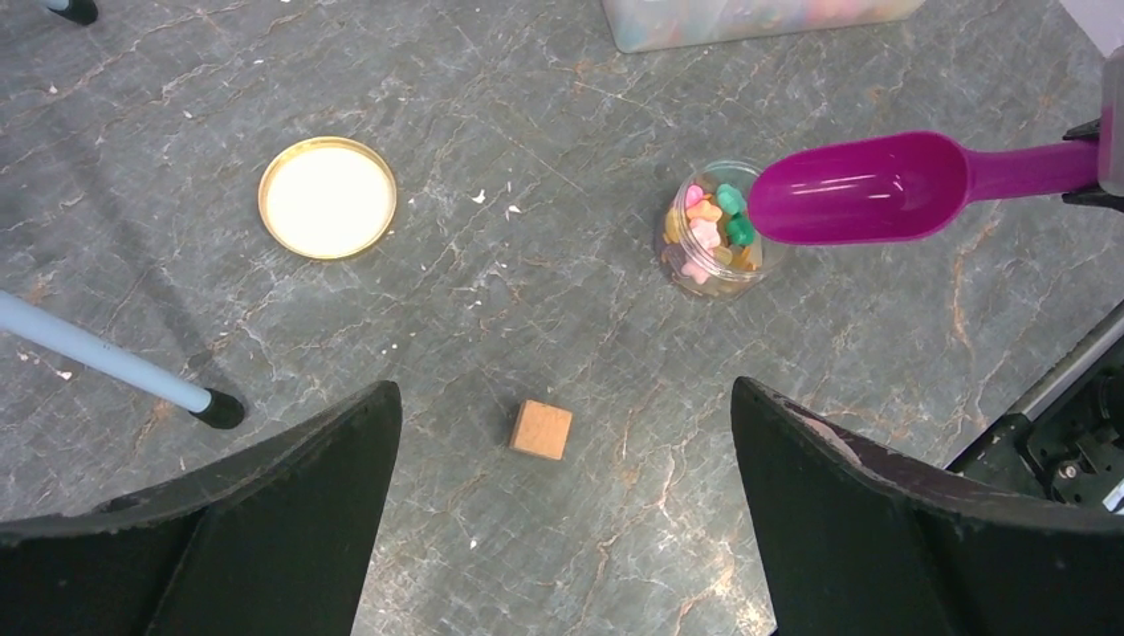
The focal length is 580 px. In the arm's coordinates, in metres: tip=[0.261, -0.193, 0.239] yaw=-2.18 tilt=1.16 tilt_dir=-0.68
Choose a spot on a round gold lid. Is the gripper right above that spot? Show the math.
Round gold lid: at (325, 191)
Where the gripper would land: (513, 441)
Offset right in the image ≈ -0.127 m
Offset up in the image ≈ 0.161 m
Image right, in the arm's axes = (cos(yaw), sin(yaw)) = (cos(-2.18), sin(-2.18)) = (-0.572, -0.820)
Image up, in the arm's axes = (-sin(yaw), cos(yaw)) = (0.820, -0.572)
Move = offset right × image right + offset up × image up = -0.127 × (-0.572, -0.820) + 0.161 × (0.820, -0.572) = (0.205, 0.012) m
Goal = tip + move = (0.261, -0.193) + (0.205, 0.012) = (0.466, -0.181) m
Distance to move = √(0.205² + 0.012²) = 0.205 m
Lined up (within 0.02 m)? 0.205 ≥ 0.02, so no
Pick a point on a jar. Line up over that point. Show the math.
Jar: at (720, 270)
Where the gripper would land: (513, 441)
Offset right in the image ≈ 0.133 m
Offset up in the image ≈ 0.110 m
Image right, in the arm's axes = (cos(yaw), sin(yaw)) = (cos(-2.18), sin(-2.18)) = (-0.572, -0.820)
Image up, in the arm's axes = (-sin(yaw), cos(yaw)) = (0.820, -0.572)
Move = offset right × image right + offset up × image up = 0.133 × (-0.572, -0.820) + 0.110 × (0.820, -0.572) = (0.014, -0.172) m
Goal = tip + move = (0.261, -0.193) + (0.014, -0.172) = (0.275, -0.365) m
Distance to move = √(0.014² + (-0.172)²) = 0.173 m
Lined up before moving (within 0.02 m)? 0.173 ≥ 0.02, so no
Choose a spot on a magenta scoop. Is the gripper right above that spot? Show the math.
Magenta scoop: at (872, 191)
Where the gripper would land: (513, 441)
Offset right in the image ≈ 0.196 m
Offset up in the image ≈ 0.135 m
Image right, in the arm's axes = (cos(yaw), sin(yaw)) = (cos(-2.18), sin(-2.18)) = (-0.572, -0.820)
Image up, in the arm's axes = (-sin(yaw), cos(yaw)) = (0.820, -0.572)
Move = offset right × image right + offset up × image up = 0.196 × (-0.572, -0.820) + 0.135 × (0.820, -0.572) = (-0.001, -0.238) m
Goal = tip + move = (0.261, -0.193) + (-0.001, -0.238) = (0.260, -0.431) m
Distance to move = √((-0.001)² + (-0.238)²) = 0.238 m
Lined up (within 0.02 m)? 0.238 ≥ 0.02, so no
